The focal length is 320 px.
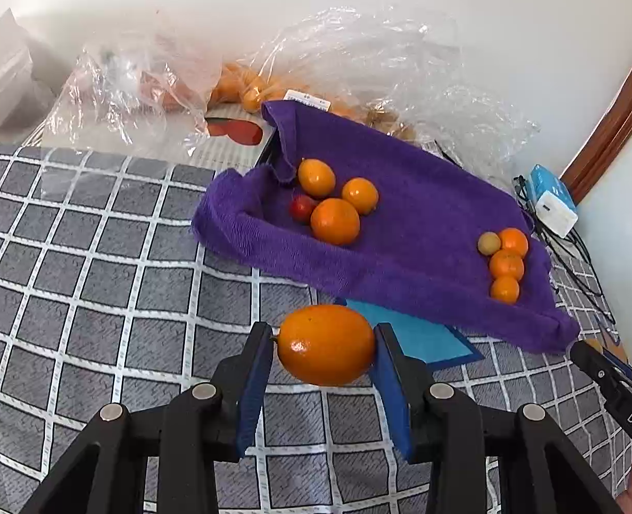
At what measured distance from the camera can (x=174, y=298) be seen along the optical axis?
189 mm

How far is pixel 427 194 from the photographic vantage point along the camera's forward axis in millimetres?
360

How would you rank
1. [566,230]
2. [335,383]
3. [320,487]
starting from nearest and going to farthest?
[335,383], [320,487], [566,230]

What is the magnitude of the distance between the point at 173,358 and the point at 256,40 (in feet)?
1.35

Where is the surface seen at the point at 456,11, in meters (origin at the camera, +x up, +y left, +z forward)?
(0.364, -0.208, 0.330)

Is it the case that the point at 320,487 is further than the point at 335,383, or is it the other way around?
the point at 320,487

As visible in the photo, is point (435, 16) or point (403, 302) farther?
point (435, 16)

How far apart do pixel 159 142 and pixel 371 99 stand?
0.29 metres

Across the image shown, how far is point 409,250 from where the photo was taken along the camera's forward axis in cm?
28.7

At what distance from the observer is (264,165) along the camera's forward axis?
248 mm

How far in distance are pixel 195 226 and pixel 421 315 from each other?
0.19 m

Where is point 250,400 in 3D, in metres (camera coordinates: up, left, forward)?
(-0.040, 0.018, 0.081)

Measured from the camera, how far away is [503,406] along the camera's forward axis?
21.6 centimetres

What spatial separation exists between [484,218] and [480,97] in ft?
0.59

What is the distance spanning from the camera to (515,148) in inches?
16.33

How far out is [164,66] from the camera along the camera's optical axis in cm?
25.9

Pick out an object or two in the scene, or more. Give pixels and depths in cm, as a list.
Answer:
- orange (326, 345): 10.4 cm

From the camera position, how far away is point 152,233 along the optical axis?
214 mm
